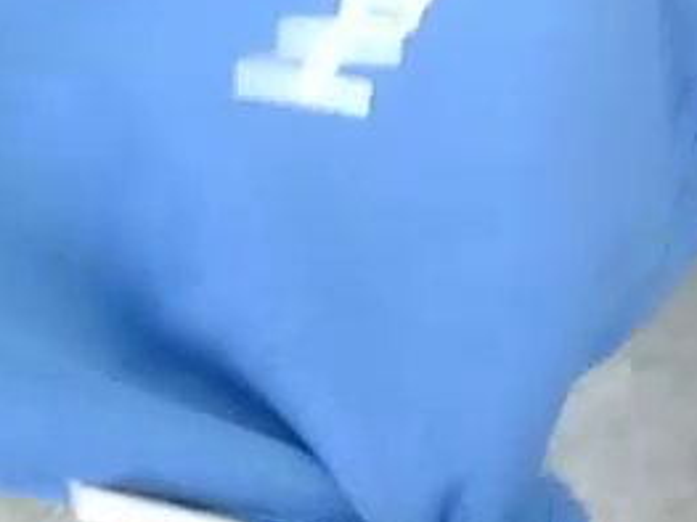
Kindly provide the distance between the spot at (685, 438) and the spot at (584, 465). (Unit: centimeters) Format: JSON
Answer:
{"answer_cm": 2.7}
Checking: how far is the spot at (653, 478) from my camera right now? (Unit: centimeters) Format: JSON
Answer:
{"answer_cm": 28.6}
camera to the spot at (685, 438) distance pls
(Unit: centimeters) Format: JSON
Answer:
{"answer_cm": 28.7}
